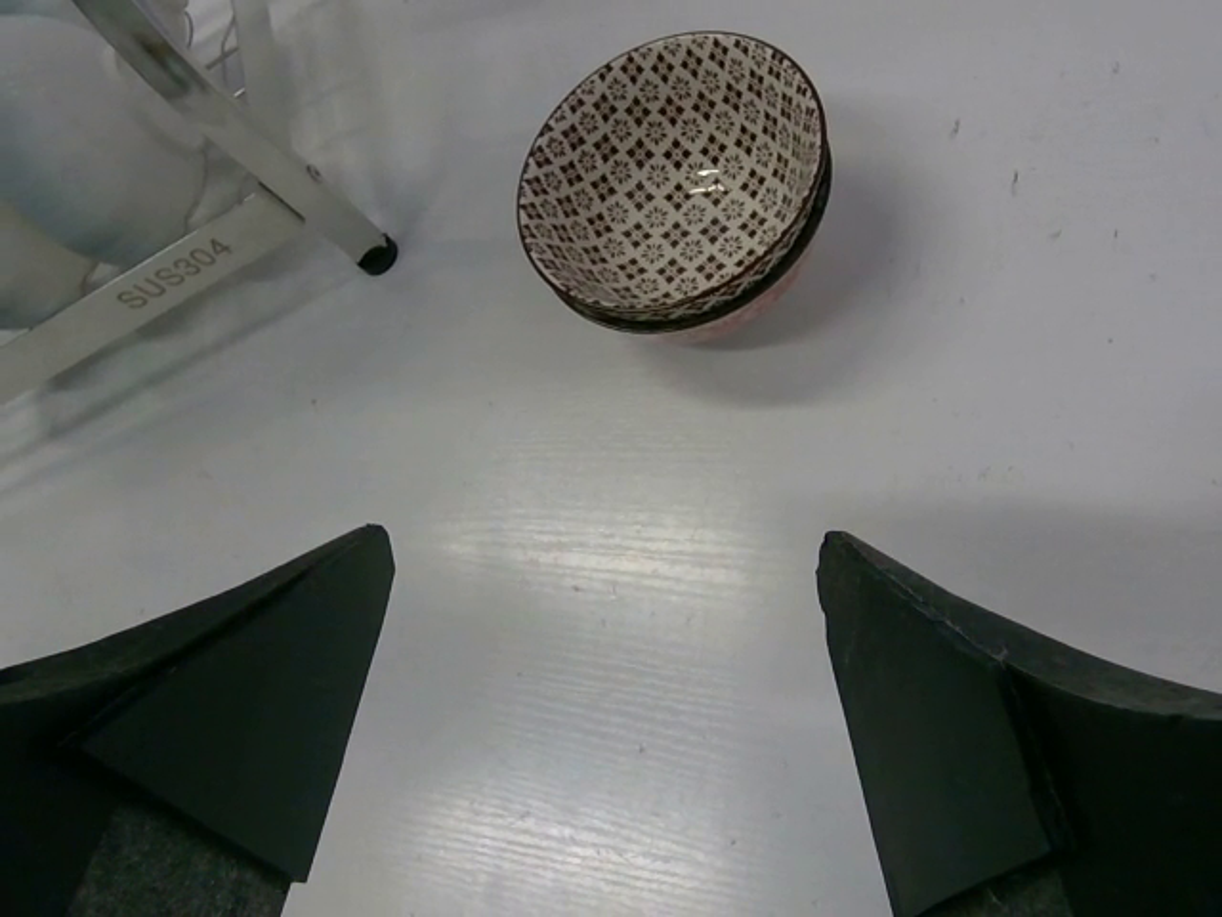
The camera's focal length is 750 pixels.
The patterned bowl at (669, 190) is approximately 12 cm in width.
